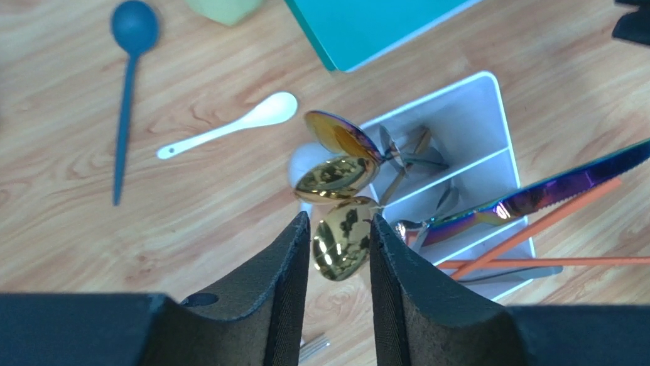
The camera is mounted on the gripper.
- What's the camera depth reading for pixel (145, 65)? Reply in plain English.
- About 365 mm from the camera.
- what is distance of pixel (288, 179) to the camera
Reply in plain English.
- Roughly 361 mm from the viewpoint.
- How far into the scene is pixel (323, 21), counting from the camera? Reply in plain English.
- I'd say 356 mm.
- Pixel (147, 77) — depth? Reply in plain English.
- The camera is 364 mm from pixel (147, 77).
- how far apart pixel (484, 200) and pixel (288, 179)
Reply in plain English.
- The distance is about 164 mm.
